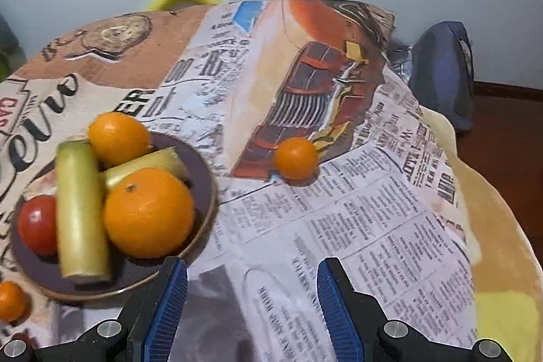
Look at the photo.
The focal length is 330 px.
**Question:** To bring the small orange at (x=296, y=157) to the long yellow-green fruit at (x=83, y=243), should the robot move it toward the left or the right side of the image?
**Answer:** Left

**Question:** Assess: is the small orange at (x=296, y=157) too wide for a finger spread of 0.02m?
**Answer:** Yes

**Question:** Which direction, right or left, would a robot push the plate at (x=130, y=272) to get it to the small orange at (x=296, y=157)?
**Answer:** Right

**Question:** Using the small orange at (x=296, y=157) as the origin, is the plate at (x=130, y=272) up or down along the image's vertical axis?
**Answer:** Down

